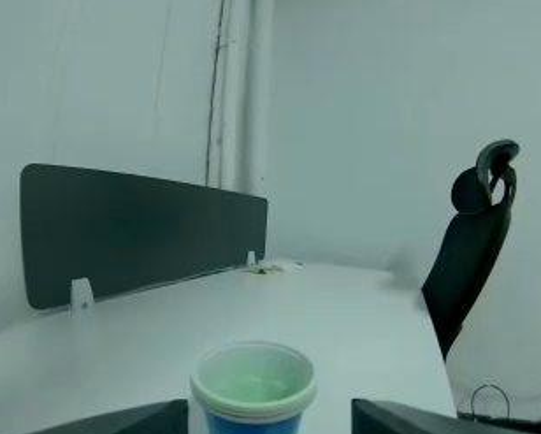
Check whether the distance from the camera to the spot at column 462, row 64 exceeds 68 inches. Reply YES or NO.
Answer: NO
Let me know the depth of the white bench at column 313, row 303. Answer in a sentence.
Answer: Relative to the camera, the white bench at column 313, row 303 sits at a depth of 21.0 inches.
